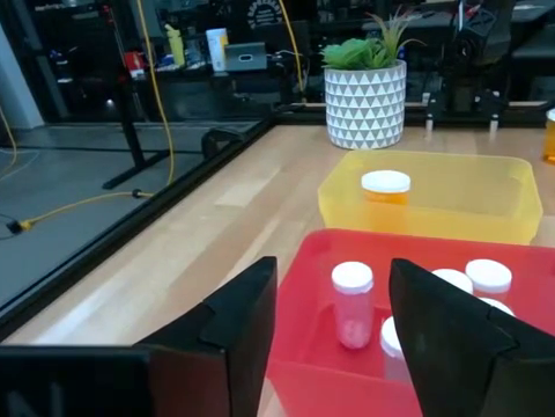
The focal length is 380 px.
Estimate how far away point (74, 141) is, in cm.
365.7
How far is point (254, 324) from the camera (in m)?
0.078
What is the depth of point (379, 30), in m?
0.622
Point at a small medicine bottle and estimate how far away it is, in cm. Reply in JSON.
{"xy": [350, 272], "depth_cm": 24.7}
